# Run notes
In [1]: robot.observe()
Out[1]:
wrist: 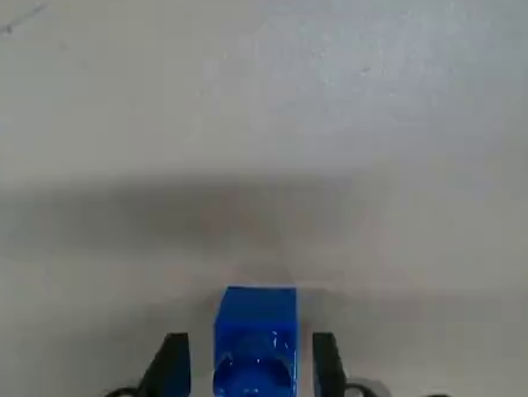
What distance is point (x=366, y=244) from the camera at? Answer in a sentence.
It's 7.6 inches away.

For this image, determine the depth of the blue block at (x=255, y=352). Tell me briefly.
Somewhere near 5.8 inches.

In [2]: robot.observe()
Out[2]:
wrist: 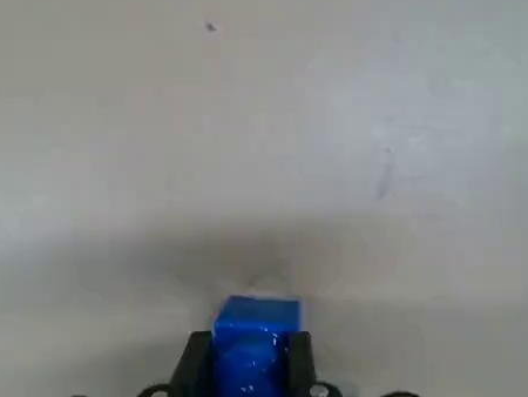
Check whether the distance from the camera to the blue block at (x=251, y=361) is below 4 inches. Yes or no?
no

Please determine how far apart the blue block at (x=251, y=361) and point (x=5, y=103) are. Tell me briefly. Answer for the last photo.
Around 6.2 inches.

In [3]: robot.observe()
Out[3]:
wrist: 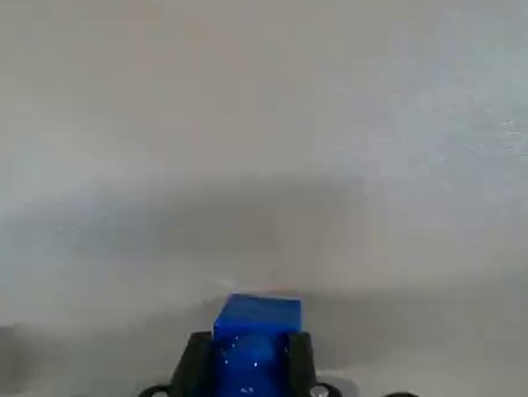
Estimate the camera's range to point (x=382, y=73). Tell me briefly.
Maybe 7.2 inches.

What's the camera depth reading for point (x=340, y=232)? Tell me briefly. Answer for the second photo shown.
Around 7.4 inches.

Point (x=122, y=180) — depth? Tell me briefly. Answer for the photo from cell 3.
Roughly 7.8 inches.

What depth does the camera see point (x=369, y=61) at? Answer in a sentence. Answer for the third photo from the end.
Its depth is about 7.1 inches.

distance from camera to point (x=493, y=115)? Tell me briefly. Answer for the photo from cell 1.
Roughly 7.2 inches.

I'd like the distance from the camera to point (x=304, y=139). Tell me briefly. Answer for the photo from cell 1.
Around 7.4 inches.

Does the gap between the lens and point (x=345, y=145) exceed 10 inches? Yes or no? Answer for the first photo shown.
no

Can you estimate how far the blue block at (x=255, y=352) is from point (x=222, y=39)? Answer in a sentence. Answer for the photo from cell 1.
It comes to 4.7 inches.

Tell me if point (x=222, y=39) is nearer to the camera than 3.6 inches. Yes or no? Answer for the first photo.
no

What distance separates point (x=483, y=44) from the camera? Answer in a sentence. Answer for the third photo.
The camera is 7.0 inches from point (x=483, y=44).

